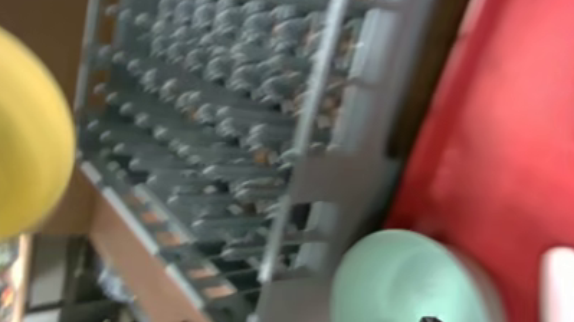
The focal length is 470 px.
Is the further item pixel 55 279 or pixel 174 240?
pixel 55 279

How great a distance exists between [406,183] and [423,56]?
0.299 ft

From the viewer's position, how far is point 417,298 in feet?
1.132

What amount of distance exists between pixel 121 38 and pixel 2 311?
81.66 inches

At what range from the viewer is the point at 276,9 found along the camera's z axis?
0.457 m

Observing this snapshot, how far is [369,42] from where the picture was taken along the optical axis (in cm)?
30.5

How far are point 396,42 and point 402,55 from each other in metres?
0.011

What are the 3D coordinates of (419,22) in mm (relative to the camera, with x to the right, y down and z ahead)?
(89, -94, 321)

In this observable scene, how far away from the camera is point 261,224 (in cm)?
45.7

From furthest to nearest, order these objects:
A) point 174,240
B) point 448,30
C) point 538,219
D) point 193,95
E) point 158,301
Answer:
point 158,301
point 193,95
point 174,240
point 448,30
point 538,219

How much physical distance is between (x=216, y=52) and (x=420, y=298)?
338mm

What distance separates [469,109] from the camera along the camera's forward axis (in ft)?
1.054

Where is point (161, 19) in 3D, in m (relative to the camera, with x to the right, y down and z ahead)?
(-0.165, -0.186, 0.608)

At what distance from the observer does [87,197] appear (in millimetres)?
876

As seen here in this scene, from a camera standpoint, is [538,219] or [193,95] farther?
[193,95]

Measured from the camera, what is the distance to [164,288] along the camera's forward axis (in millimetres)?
654

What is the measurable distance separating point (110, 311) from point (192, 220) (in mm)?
2106

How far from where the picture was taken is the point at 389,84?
1.069 ft

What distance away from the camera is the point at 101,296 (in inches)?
89.96

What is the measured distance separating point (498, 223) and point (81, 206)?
78.3 cm

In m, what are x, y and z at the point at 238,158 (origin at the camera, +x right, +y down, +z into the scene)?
(-0.050, -0.002, 0.477)

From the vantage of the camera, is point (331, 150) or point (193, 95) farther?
point (193, 95)

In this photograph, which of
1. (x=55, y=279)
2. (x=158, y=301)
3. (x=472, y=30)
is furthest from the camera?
(x=55, y=279)
